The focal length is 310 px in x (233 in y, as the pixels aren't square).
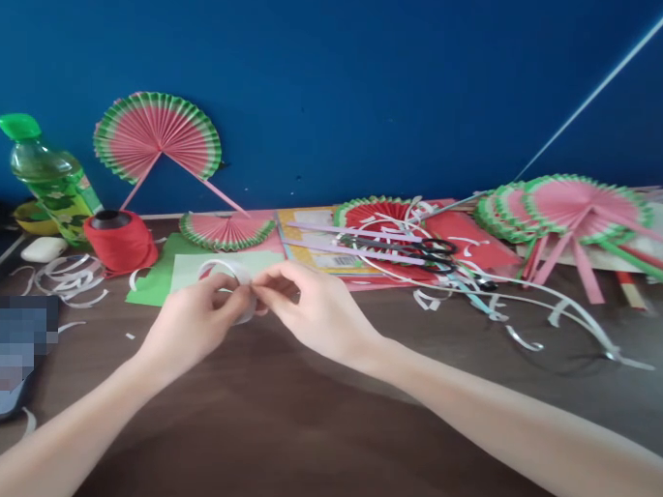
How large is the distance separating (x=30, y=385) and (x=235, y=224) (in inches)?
12.85

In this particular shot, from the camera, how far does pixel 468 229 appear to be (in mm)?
499

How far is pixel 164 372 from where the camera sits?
0.595 feet

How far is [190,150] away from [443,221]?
37.4 centimetres

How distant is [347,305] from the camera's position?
23.5 cm

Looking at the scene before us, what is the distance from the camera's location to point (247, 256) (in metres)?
0.388

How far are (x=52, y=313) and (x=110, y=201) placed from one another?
0.632m

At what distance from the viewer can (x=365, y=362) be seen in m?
0.223

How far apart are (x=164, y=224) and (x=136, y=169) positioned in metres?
0.108

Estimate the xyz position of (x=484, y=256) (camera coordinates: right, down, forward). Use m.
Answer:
(0.184, 0.015, 0.457)

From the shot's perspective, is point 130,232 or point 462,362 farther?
point 462,362

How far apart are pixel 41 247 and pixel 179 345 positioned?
30.5 cm

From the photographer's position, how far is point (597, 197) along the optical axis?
516mm

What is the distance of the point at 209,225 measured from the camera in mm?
418

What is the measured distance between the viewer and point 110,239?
285 mm

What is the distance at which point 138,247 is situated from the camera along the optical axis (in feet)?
1.036

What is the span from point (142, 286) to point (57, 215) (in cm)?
14.9

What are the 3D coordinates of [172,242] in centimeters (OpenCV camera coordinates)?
(-21.9, -1.2, 39.1)

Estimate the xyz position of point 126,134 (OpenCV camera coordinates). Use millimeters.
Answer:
(-232, -176, 314)
